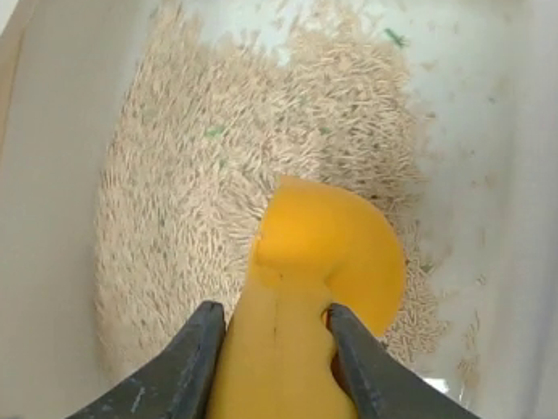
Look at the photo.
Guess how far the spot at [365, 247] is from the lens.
Around 18.5 centimeters.
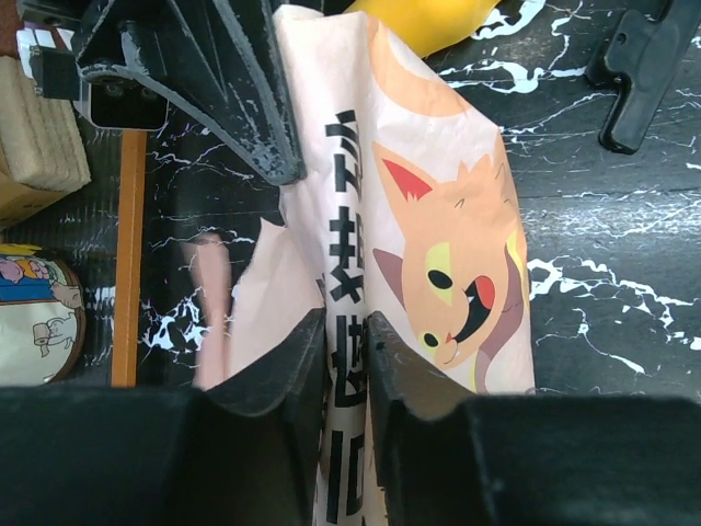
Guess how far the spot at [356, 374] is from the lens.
Around 12.6 centimeters.
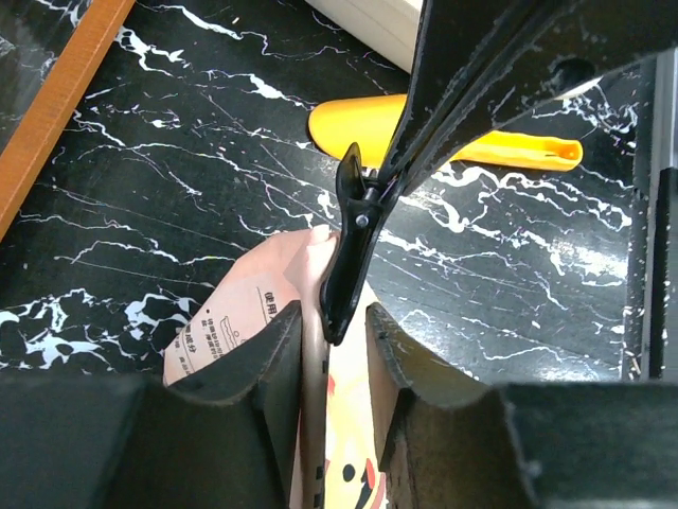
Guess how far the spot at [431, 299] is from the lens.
Around 32.4 centimeters.
